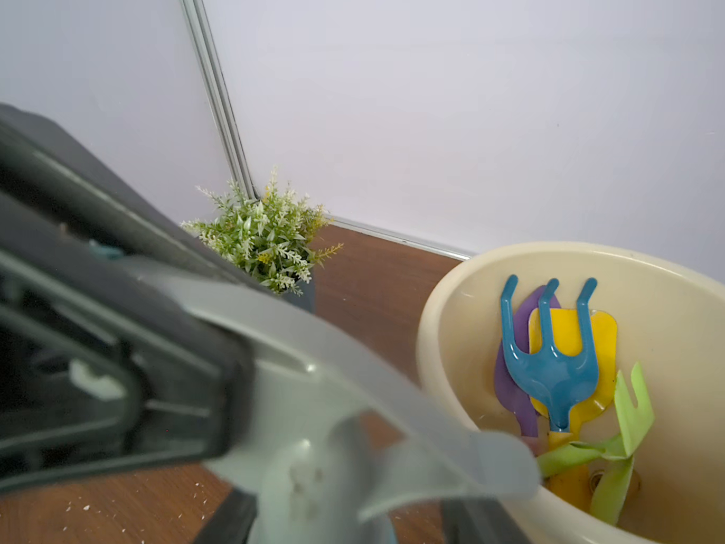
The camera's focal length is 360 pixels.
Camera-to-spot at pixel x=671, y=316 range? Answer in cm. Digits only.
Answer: 26.2
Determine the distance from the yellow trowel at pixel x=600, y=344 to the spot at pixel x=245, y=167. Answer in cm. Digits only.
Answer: 72.5
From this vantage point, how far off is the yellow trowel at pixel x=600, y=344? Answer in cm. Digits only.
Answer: 29.4
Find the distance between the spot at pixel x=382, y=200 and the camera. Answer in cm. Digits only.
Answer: 65.2
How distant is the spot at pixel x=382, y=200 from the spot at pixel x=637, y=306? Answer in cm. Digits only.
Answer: 43.6
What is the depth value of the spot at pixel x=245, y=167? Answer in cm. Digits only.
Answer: 79.0
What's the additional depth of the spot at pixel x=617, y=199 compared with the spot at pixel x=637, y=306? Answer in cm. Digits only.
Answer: 19.1
